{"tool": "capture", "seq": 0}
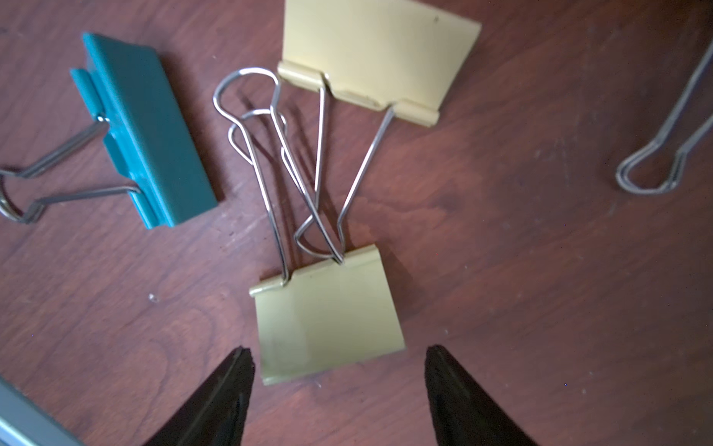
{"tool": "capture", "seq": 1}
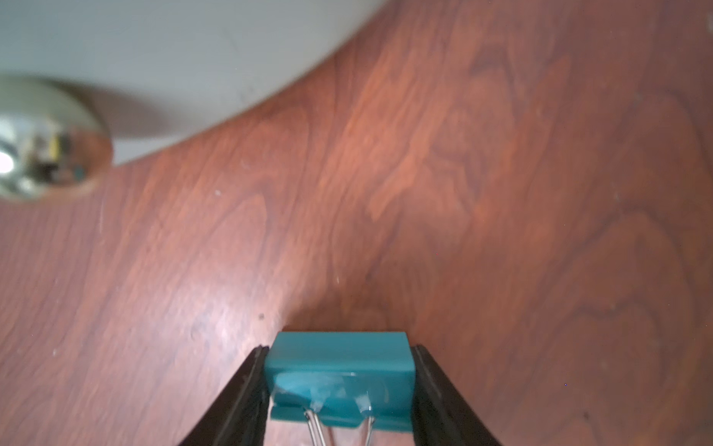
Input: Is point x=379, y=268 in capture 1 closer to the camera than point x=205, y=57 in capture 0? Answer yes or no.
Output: No.
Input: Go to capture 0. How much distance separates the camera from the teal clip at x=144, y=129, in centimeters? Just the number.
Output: 7.0
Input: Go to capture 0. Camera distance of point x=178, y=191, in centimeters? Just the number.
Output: 7.7
